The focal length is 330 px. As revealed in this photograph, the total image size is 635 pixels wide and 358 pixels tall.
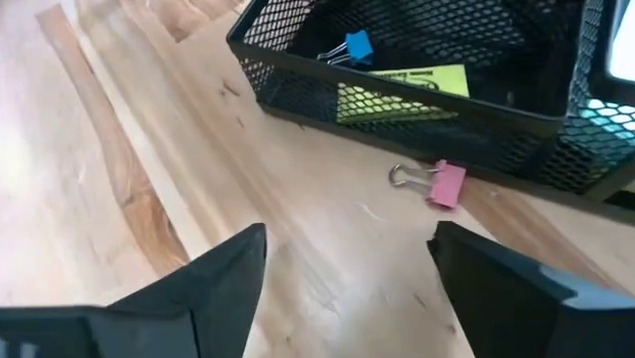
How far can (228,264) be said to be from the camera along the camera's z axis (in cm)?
7.6

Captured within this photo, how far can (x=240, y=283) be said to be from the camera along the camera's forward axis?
0.265 feet

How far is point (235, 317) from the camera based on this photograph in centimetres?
7.8

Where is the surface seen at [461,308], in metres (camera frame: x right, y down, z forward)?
(0.040, 0.035, 0.089)

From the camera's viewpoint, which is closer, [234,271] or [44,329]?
[44,329]

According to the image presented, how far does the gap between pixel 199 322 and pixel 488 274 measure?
64mm

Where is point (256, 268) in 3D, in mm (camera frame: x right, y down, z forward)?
(-17, 25, 93)

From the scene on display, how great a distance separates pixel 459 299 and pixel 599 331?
4.2 centimetres

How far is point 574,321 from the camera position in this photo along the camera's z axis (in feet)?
0.17

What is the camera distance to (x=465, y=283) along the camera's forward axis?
0.283ft

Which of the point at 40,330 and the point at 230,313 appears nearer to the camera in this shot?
the point at 40,330

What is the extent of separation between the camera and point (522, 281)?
0.07 metres

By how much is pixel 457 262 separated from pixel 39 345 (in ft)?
0.29

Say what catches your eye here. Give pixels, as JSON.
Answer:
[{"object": "organizer", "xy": [297, 89]}, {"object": "blue clip", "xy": [355, 46]}, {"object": "pink binder clip", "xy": [432, 183]}]

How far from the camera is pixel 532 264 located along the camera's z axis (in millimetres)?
73

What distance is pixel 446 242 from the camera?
0.10 m
